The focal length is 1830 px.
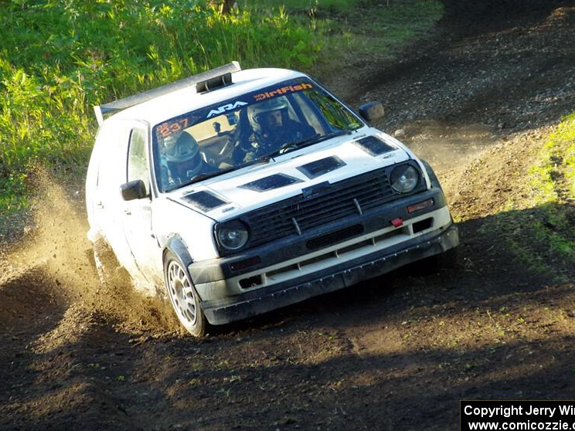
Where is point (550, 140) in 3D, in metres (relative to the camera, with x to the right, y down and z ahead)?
(3.07, -0.88, 21.43)

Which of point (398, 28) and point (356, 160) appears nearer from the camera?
point (356, 160)

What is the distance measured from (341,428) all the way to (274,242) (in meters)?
3.54

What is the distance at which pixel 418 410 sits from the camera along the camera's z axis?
1010 centimetres

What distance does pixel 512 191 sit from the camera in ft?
61.8

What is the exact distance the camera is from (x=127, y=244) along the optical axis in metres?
16.5

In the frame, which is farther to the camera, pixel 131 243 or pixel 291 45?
pixel 291 45

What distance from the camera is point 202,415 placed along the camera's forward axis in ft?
36.2

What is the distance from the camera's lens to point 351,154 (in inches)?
569

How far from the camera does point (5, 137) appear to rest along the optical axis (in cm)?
2977

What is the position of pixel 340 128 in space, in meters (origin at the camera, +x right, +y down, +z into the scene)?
(0.46, -0.76, 15.98)

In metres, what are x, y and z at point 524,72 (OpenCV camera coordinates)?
(3.82, -2.30, 29.64)

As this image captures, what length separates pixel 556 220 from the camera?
1660cm

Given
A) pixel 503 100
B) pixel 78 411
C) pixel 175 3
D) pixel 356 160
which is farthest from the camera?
pixel 175 3

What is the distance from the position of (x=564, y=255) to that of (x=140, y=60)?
1887 cm

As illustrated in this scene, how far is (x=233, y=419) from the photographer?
10.7 metres

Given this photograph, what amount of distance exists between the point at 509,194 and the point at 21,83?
14582 mm

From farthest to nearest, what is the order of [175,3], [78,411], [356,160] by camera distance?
[175,3] → [356,160] → [78,411]

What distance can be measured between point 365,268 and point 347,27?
26.7 meters

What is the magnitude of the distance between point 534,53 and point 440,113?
4803 mm

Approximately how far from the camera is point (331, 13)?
139ft

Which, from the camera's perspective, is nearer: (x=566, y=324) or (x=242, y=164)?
(x=566, y=324)

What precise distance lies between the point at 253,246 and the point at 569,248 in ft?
10.4
